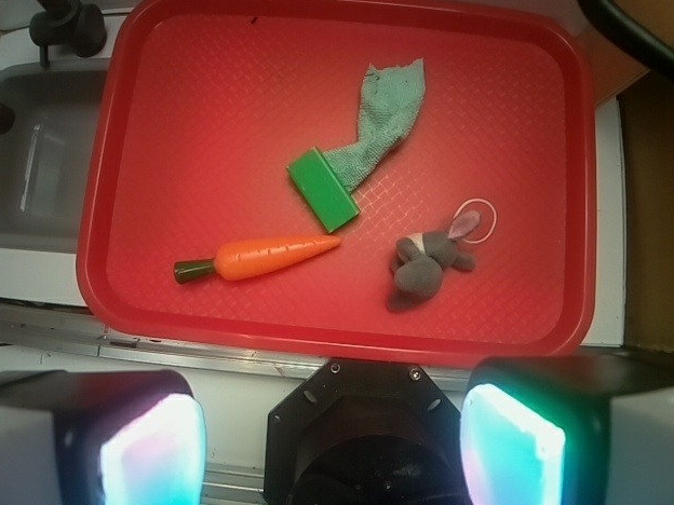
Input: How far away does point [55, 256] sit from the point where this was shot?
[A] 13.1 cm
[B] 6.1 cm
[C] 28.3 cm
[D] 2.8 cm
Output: C
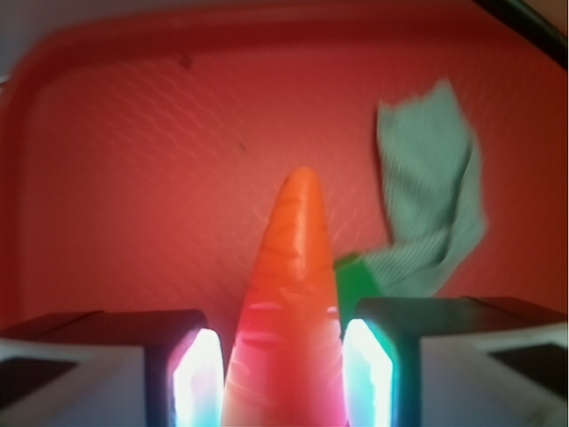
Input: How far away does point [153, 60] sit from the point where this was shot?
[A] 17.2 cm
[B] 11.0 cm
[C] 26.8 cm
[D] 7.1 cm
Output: A
